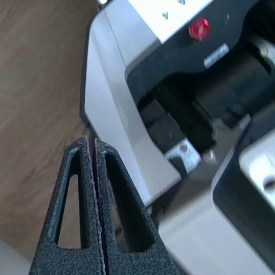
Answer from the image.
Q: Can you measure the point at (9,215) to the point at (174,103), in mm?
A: 622 mm
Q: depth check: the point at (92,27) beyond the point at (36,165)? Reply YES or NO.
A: NO
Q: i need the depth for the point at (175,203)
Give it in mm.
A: 305 mm
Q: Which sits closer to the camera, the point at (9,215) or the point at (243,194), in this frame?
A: The point at (243,194)
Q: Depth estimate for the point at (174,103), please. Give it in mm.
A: 656 mm
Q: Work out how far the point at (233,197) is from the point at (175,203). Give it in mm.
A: 47 mm
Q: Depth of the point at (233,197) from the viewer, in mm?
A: 289 mm
